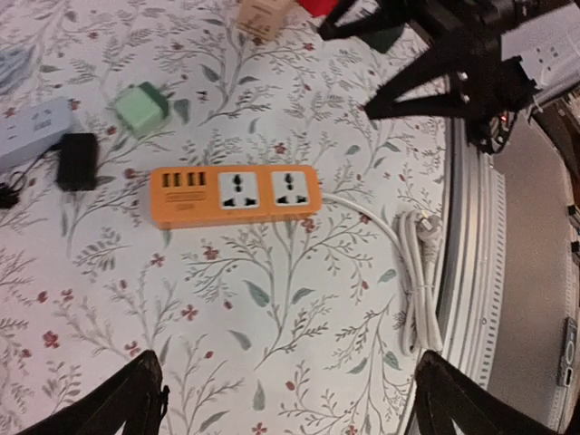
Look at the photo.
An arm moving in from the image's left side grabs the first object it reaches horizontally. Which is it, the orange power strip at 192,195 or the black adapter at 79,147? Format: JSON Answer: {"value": "the black adapter"}
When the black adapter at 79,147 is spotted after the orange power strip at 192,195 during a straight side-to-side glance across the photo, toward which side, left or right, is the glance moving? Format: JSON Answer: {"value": "left"}
